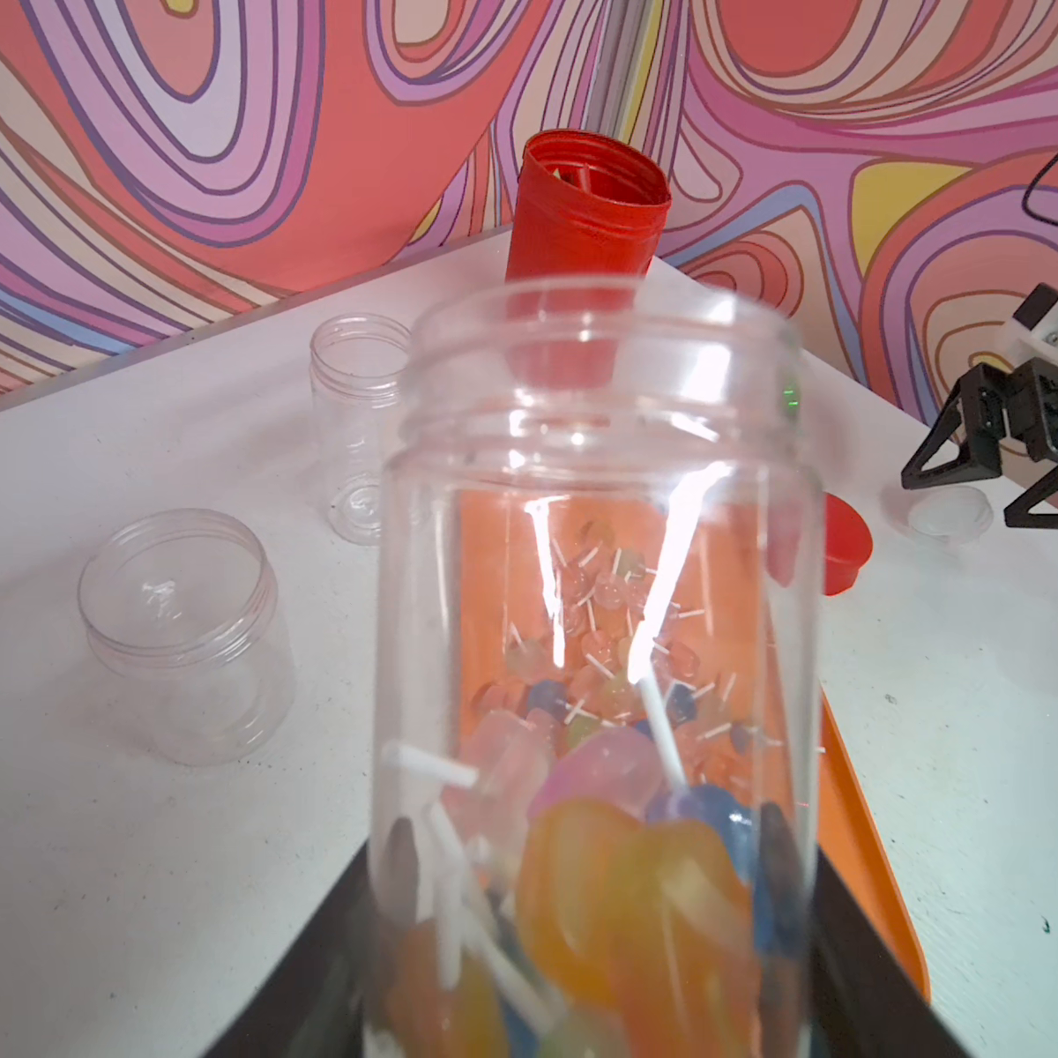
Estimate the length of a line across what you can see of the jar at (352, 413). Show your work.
Actual size: about 12.7 cm
Edge pixels: (340, 535), (362, 314)
Size in pixels = sqrt((362 - 340)^2 + (535 - 314)^2) = 222 px
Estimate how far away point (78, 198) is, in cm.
37.6
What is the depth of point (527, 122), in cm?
63.6
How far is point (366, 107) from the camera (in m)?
0.489
